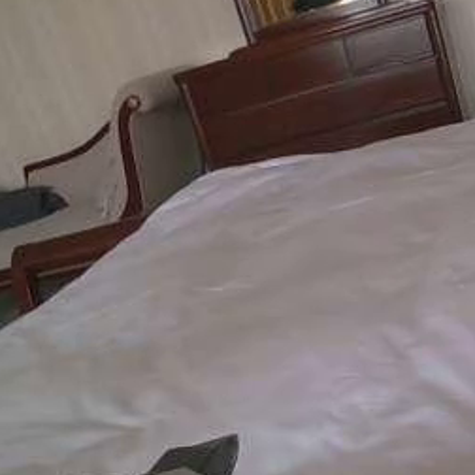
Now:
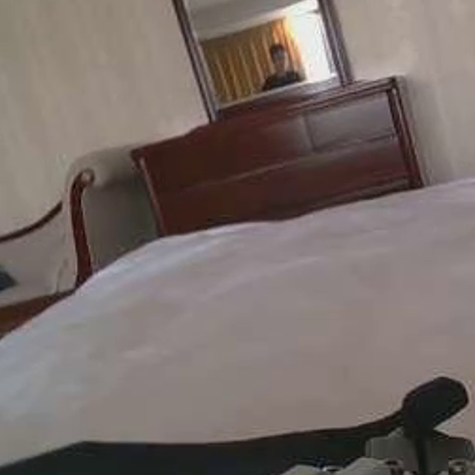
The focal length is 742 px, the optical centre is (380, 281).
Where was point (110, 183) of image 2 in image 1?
[155, 108]
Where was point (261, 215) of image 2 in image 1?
[300, 138]
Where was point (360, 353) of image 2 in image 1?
[418, 294]
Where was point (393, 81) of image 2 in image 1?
[430, 3]
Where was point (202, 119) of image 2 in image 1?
[241, 41]
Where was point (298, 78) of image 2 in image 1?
out of view
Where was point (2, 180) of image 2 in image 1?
[48, 103]
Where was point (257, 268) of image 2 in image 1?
[314, 206]
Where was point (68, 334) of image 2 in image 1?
[151, 268]
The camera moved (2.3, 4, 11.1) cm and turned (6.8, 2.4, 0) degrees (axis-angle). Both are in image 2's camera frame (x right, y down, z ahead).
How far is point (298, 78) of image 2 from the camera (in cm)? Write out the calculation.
In image 1: out of view, so can't triangulate
Depth ≈ 337.4 cm
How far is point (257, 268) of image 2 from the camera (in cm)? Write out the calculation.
In image 1: (314, 206)
Lens distortion: small
With the camera's turn undone = (314, 206) rotated by (-6.8, -2.4, 0) degrees = (283, 294)
Disparity in x = 283 − 257 = 26 px
Pixels from centre = 283 − 380 = -97 px
Depth = (focal length × move right − pixels from centre × move ahead) ÷ disparity = (742 × 2.3 − (-97) × 11.1) ÷ 26 = (1706.6 − (-1076.7)) ÷ 26 = 2783.3 ÷ 26 = 107.1 cm
